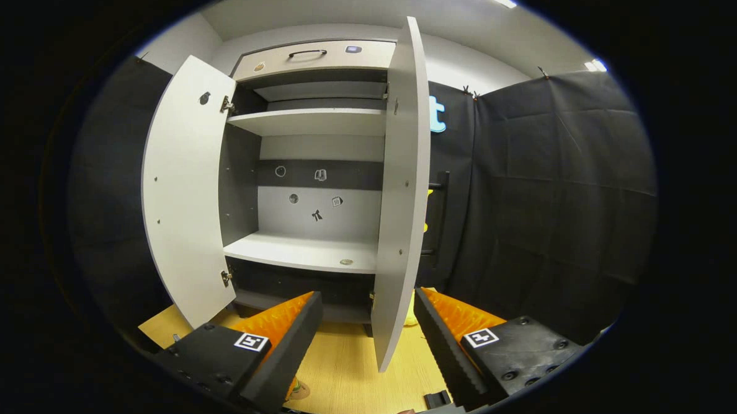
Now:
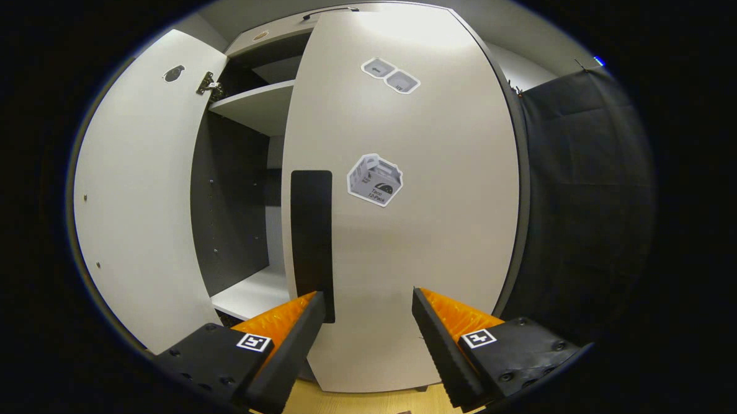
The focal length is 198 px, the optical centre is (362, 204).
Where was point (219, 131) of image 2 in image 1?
[231, 135]
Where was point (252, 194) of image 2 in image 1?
[250, 178]
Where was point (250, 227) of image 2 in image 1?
[248, 201]
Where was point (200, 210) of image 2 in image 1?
[222, 187]
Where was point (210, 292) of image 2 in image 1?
[224, 244]
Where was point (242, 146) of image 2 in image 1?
[245, 145]
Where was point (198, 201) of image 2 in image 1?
[220, 182]
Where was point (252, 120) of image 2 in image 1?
[253, 128]
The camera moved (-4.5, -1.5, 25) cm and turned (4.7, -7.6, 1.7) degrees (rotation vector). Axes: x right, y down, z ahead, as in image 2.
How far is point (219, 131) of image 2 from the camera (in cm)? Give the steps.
Match in image 1: (231, 135)
Lens distortion: too large to triangulate
Depth by eye ≈ 30.6 cm
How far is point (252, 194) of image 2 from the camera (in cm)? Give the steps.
Match in image 1: (250, 178)
Lens distortion: too large to triangulate
Depth by eye ≈ 46.6 cm
